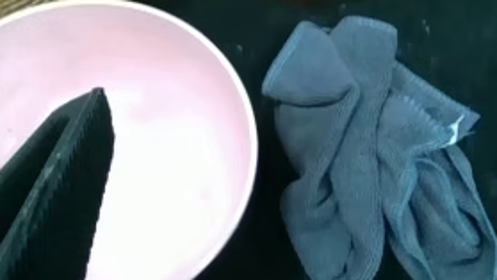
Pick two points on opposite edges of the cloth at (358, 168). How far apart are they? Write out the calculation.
Actual size ≈ 8.5 cm
Edges: (295, 178), (463, 152)
Apparent size = √((463 − 295)² + (178 − 152)²) = 170 px
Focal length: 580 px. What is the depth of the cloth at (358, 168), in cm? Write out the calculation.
Distance = focal length × actual size ÷ apparent size = 580 × 8.5 ÷ 170 = 29.0 cm
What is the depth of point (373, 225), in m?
0.262
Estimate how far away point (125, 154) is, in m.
0.303
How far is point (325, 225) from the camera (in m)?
0.272
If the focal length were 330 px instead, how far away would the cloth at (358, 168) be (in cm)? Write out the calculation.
Distance = focal length × actual size ÷ apparent size = 330 × 8.5 ÷ 170 = 16.5 cm
